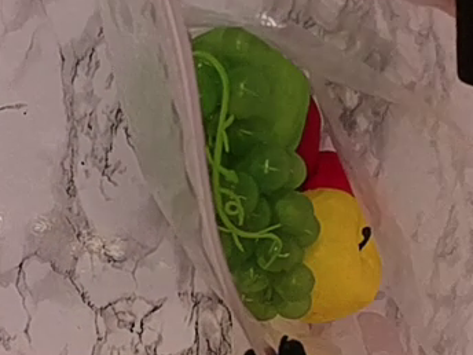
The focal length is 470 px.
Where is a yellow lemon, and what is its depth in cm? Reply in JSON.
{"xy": [344, 262], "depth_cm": 22.6}
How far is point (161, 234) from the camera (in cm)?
31.7
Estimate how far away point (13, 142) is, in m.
0.28
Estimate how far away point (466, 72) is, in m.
0.11
